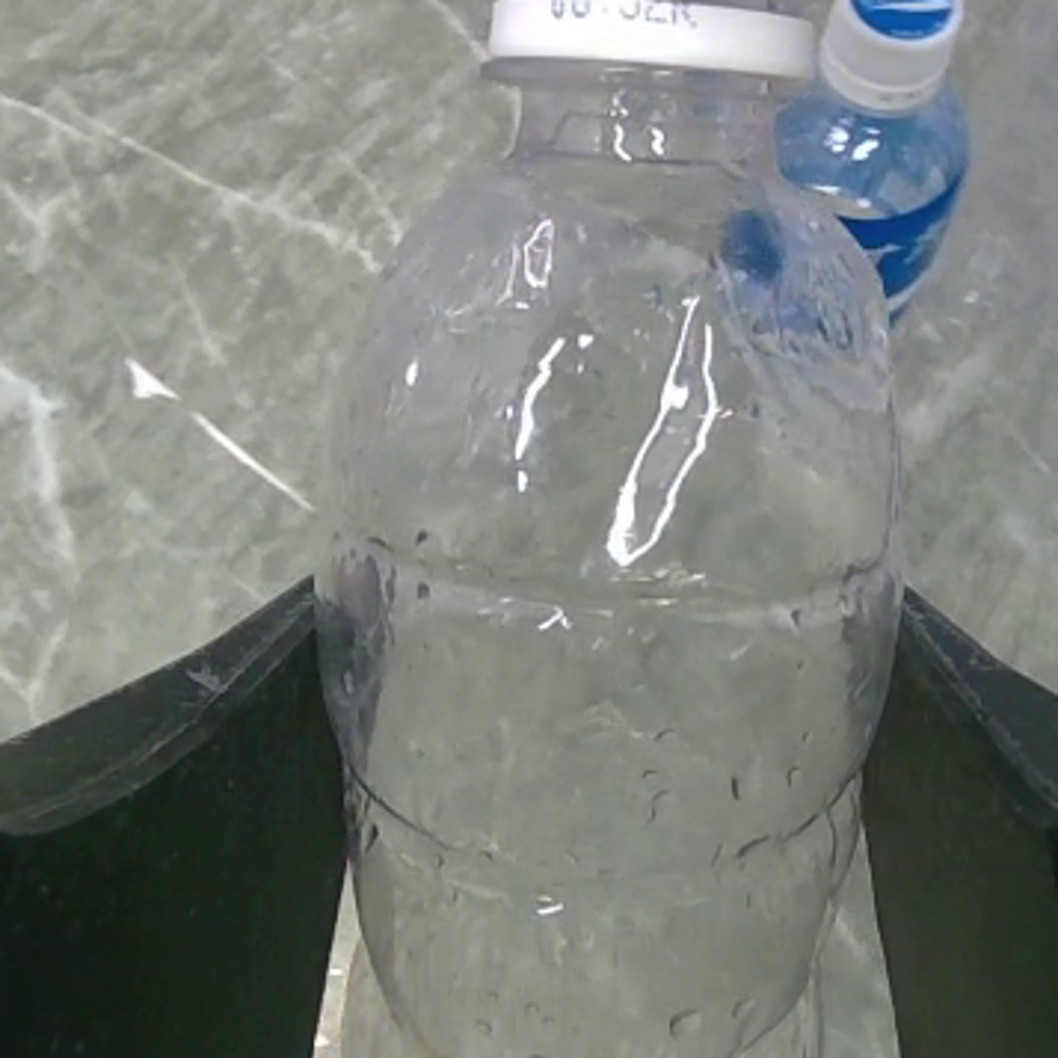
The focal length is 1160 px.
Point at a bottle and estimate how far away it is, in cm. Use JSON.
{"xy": [606, 588], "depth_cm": 9.4}
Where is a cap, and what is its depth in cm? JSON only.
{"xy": [890, 34], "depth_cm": 26.6}
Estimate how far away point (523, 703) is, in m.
0.10
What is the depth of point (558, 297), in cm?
9.7
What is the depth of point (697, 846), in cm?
10.5
